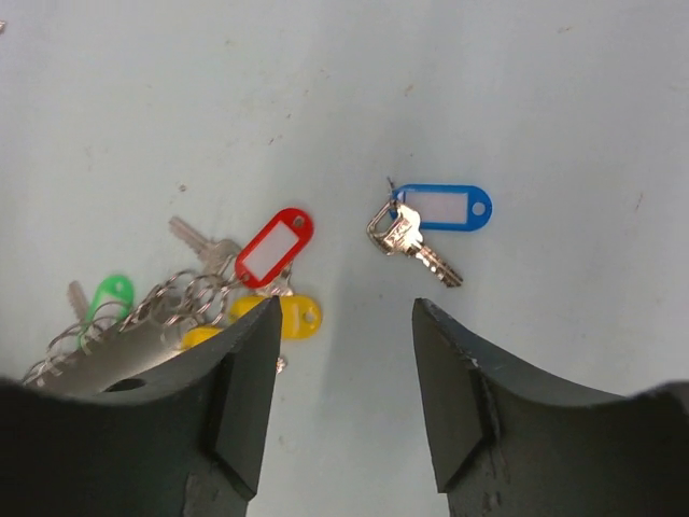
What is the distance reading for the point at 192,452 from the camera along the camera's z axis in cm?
6.9

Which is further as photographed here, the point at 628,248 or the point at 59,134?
the point at 59,134

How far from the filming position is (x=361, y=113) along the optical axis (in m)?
0.22

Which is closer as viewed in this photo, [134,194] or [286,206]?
[286,206]

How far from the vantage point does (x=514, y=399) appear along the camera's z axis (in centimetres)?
6.4

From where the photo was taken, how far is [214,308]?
0.738ft

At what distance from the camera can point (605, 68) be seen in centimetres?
19.7

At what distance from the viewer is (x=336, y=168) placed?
21.9 centimetres

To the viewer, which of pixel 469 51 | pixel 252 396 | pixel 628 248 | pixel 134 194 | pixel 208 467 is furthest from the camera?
pixel 134 194

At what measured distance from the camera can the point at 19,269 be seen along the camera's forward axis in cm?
25.4

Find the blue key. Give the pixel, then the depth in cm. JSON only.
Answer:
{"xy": [436, 208], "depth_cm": 20.6}

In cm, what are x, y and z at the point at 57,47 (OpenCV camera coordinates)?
(-18.6, -13.6, 26.5)

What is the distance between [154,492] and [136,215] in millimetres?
211

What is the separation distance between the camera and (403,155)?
0.21m

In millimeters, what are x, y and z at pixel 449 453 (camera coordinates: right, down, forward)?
(24, 46, 100)

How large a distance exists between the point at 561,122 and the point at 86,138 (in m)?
0.27

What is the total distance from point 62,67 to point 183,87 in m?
0.09

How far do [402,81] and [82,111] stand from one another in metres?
0.20
